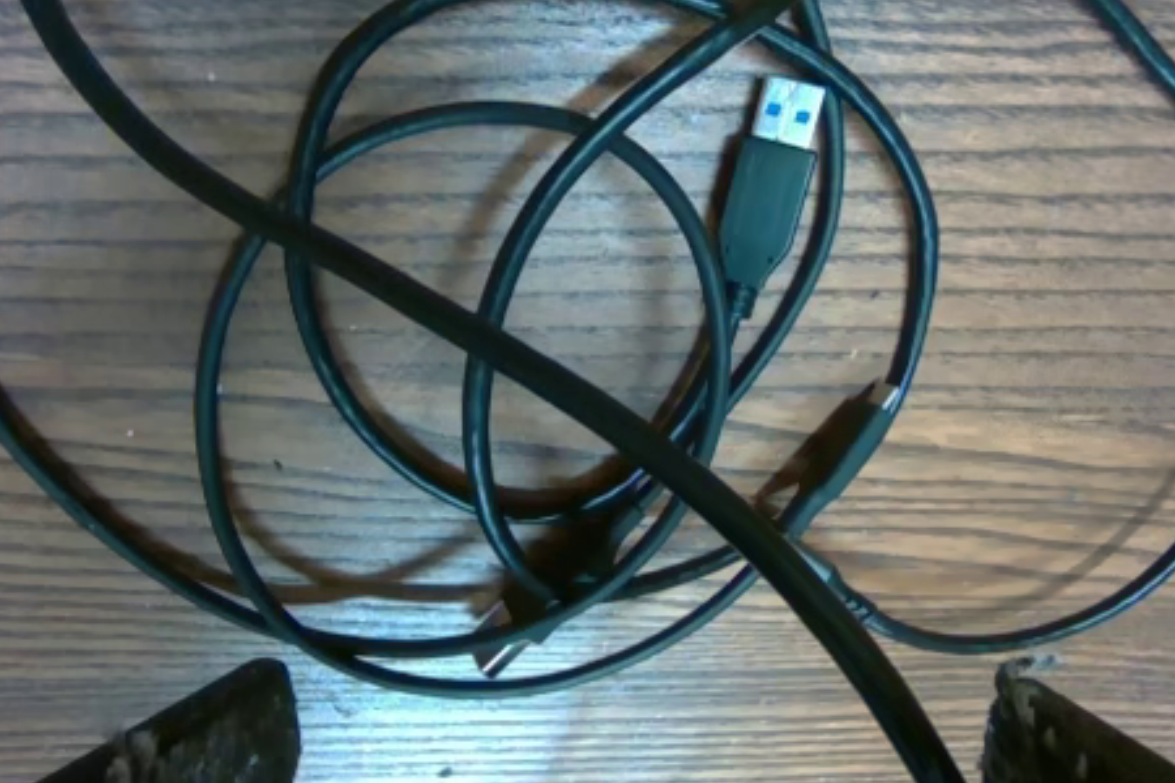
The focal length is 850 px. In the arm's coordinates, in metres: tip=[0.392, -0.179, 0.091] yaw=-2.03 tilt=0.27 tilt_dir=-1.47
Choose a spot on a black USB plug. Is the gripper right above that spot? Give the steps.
Black USB plug: pixel (774, 152)
Where the gripper would land: (548, 432)
Gap right in the picture: about 0.045 m
Gap up in the picture: about 0.059 m
Picture right, in the arm's axes = (cos(yaw), sin(yaw)) = (cos(-2.03), sin(-2.03)) = (-0.443, -0.896)
Picture up, in the arm's axes = (-sin(yaw), cos(yaw)) = (0.896, -0.443)
Move = gap right * picture right + gap up * picture up = 0.045 * (-0.443, -0.896) + 0.059 * (0.896, -0.443) = (0.033, -0.066) m
Goal = tip + move = (0.392, -0.179) + (0.033, -0.066) = (0.425, -0.245) m
Distance to move = sqrt(0.033^2 + (-0.066)^2) = 0.074 m
Lined up (within 0.02 m)? 0.074 >= 0.02, so no
